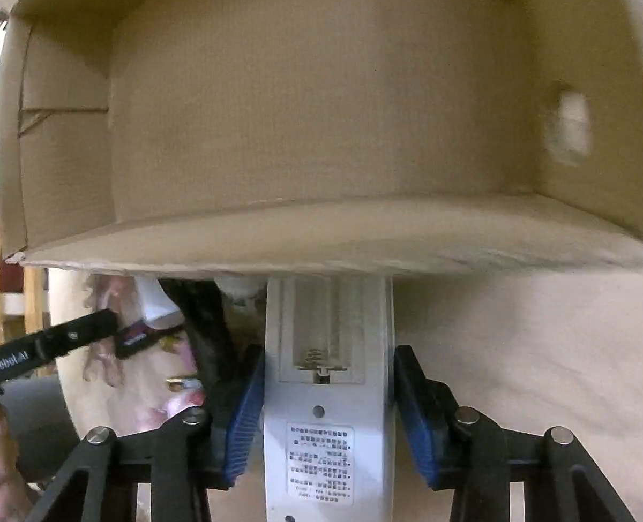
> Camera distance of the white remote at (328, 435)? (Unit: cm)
Approximately 9.7 centimeters.
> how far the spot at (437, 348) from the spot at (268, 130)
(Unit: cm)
Approximately 12.4 centimeters.
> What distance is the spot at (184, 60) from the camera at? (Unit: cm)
Approximately 15.8 centimeters.
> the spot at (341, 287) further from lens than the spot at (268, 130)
Nope.
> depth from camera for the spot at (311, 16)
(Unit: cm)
Approximately 12.5 centimeters.
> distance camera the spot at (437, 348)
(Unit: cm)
Approximately 12.5 centimeters.
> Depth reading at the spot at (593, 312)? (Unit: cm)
Approximately 9.8 centimeters.
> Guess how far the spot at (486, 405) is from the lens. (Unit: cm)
Approximately 11.4 centimeters.
